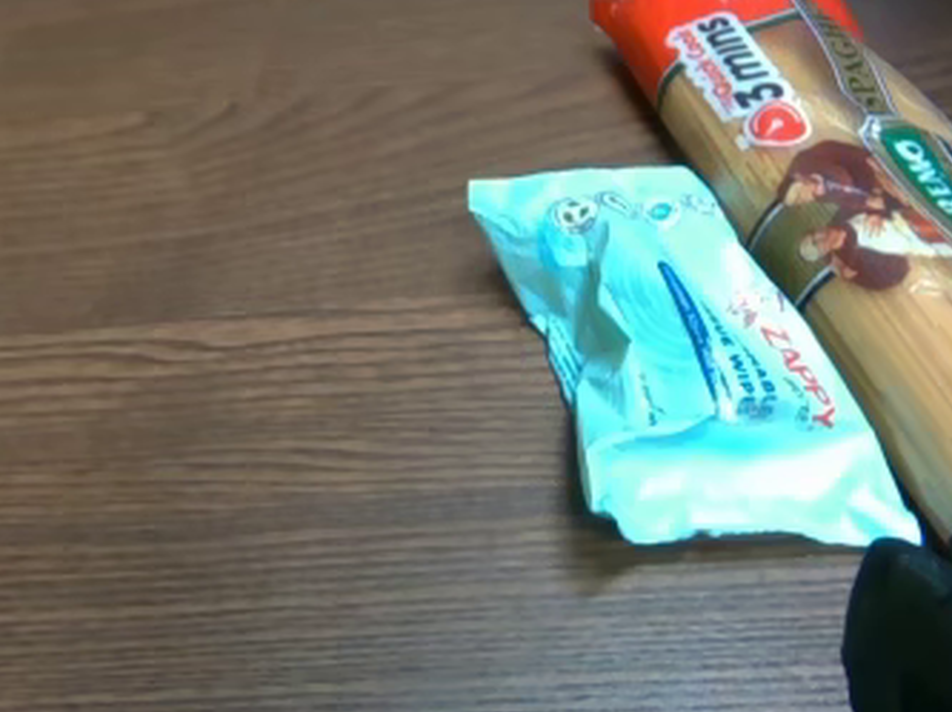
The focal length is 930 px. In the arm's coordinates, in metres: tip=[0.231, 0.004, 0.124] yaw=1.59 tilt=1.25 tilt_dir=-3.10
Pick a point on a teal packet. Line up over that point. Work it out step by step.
Teal packet: pixel (727, 441)
Spot straight below the gripper: below the picture
Offset right in the picture ~ 0.090 m
Offset up in the picture ~ 0.091 m
Picture right, in the arm's axes = (cos(yaw), sin(yaw)) = (cos(1.59), sin(1.59)) = (-0.019, 1.000)
Picture up, in the arm's axes = (-sin(yaw), cos(yaw)) = (-1.000, -0.019)
Move = offset right * picture right + offset up * picture up = 0.090 * (-0.019, 1.000) + 0.091 * (-1.000, -0.019) = (-0.093, 0.088) m
Goal = tip + move = (0.231, 0.004) + (-0.093, 0.088) = (0.138, 0.092) m
Distance to move = sqrt((-0.093)**2 + 0.088**2) = 0.128 m
Already lined up (within 0.02 m)? 0.128 >= 0.02, so no
